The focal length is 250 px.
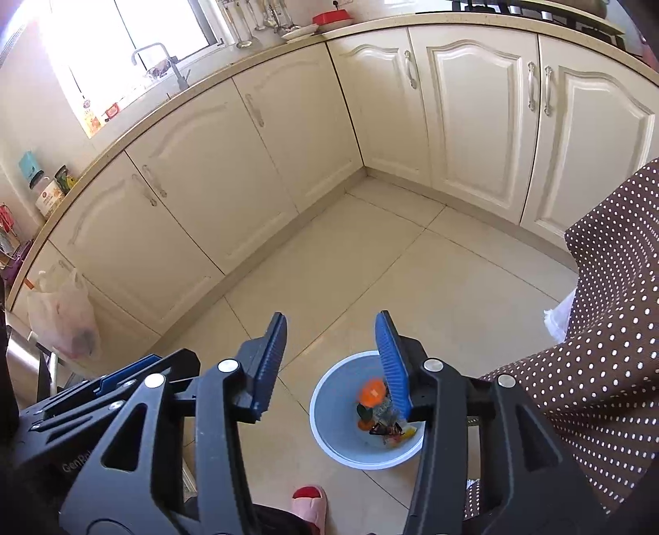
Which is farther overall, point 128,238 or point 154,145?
point 128,238

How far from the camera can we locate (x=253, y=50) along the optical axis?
1.035 m

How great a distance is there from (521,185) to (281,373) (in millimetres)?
996

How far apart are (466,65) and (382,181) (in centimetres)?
78.9

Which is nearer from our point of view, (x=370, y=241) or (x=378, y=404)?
(x=378, y=404)

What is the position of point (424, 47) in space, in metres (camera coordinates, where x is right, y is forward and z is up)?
(0.281, 0.539, 0.622)

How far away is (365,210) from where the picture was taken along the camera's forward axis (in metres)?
1.151

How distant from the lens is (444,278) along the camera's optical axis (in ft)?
2.658

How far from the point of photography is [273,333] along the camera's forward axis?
0.325 feet

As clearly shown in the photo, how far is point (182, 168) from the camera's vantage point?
0.704 metres

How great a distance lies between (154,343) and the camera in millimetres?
884

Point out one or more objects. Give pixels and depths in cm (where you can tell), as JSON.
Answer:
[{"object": "wrappers", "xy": [387, 428], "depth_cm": 54.3}, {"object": "brown polka-dot cloth", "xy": [610, 329]}, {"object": "pink slipper", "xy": [309, 506]}, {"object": "bin", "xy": [330, 436], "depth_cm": 41.6}, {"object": "plastic bag", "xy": [62, 317]}]

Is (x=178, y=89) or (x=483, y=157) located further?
(x=178, y=89)

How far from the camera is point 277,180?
3.195ft

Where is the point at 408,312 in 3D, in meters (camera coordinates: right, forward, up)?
(0.249, 0.775, -0.189)

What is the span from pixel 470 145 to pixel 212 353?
1214mm

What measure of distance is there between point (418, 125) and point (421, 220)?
1.284 feet

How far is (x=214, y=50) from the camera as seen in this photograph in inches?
37.04
